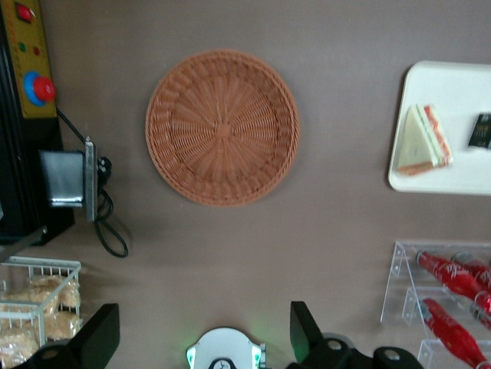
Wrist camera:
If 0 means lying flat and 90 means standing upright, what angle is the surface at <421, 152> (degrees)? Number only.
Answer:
83
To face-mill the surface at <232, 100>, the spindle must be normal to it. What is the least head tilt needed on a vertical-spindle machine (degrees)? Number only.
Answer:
5
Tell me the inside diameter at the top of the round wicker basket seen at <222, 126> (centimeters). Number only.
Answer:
27.7
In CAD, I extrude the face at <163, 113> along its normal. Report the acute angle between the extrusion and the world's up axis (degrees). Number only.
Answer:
46
